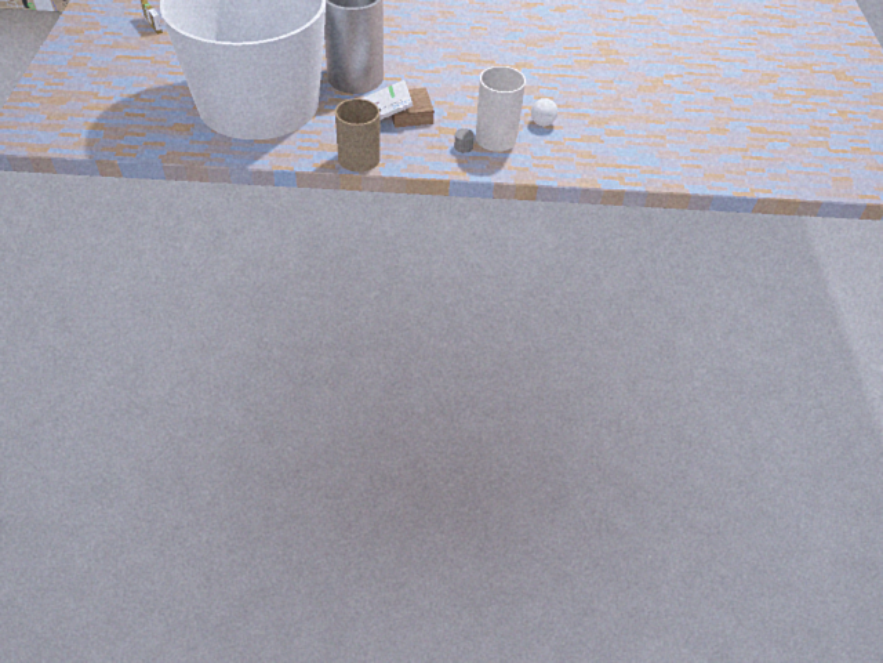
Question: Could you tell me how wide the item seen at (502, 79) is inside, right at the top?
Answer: Approx. 6 cm

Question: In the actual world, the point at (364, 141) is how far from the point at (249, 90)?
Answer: Approx. 17 cm

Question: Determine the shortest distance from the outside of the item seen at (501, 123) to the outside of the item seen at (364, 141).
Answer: Approx. 14 cm

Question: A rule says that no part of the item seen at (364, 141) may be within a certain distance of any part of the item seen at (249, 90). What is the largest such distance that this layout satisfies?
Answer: Approx. 7 cm

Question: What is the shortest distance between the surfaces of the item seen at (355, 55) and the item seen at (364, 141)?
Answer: Approx. 13 cm

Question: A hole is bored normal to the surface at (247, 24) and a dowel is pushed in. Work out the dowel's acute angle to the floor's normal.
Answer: Approx. 82 degrees

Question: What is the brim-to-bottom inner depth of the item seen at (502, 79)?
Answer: Approx. 10 cm

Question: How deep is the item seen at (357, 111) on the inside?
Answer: Approx. 8 cm

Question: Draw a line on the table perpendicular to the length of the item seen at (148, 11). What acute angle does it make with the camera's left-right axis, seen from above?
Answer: Approx. 36 degrees

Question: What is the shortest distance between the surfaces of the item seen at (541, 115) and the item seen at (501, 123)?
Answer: Approx. 3 cm

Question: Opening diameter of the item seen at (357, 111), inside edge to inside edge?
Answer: Approx. 6 cm

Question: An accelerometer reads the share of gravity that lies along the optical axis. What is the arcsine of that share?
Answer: Approx. 50 degrees

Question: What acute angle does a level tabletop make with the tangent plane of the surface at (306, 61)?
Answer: Approx. 82 degrees

